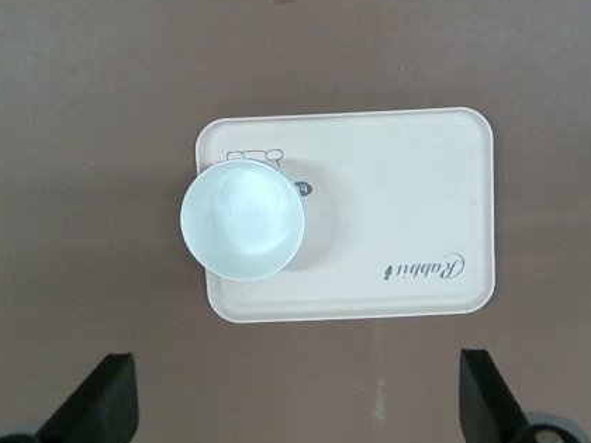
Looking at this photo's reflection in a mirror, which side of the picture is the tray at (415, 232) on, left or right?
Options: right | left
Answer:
left
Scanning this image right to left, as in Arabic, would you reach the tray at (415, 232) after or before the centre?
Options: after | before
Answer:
before
